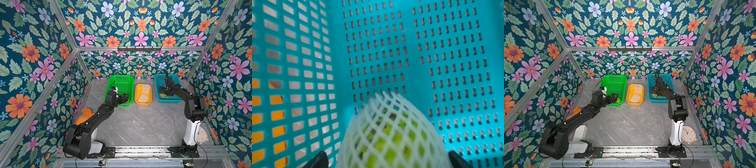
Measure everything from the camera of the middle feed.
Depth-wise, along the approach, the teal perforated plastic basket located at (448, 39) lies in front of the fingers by 99 millimetres.
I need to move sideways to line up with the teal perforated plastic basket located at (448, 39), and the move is 80 millimetres to the right.
